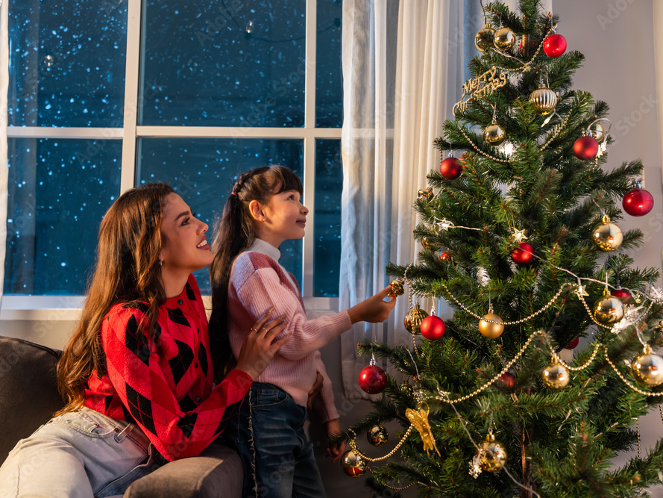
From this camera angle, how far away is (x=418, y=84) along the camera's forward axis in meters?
1.87

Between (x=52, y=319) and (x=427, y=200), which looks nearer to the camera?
(x=427, y=200)

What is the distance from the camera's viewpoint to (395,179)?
187 cm

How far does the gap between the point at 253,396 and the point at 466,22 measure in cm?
157

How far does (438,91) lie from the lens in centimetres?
182

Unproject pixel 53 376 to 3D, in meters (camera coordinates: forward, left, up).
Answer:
(1.49, 0.87, -0.40)

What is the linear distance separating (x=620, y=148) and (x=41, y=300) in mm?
2454

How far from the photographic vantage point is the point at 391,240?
1857 mm

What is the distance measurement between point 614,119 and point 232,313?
5.35 ft

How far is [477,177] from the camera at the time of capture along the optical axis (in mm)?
1208

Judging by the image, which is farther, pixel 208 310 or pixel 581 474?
pixel 208 310

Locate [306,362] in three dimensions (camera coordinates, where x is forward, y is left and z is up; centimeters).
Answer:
(155, 8, -36)

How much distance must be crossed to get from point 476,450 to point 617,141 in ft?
4.60

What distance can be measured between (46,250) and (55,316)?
0.38 meters

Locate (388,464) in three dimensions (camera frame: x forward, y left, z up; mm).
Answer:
(1301, -153, -574)

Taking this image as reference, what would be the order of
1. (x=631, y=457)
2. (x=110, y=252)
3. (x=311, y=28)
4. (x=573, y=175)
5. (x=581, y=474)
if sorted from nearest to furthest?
(x=581, y=474) < (x=573, y=175) < (x=110, y=252) < (x=631, y=457) < (x=311, y=28)

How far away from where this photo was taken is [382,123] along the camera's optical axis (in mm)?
1863

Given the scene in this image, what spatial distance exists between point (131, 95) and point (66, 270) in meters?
0.83

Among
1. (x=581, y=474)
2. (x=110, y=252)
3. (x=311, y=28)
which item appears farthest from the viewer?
(x=311, y=28)

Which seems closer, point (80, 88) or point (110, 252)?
point (110, 252)

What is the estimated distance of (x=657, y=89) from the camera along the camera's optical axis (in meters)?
1.81

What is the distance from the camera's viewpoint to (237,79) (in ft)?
7.17

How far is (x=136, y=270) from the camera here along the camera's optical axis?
1357 mm
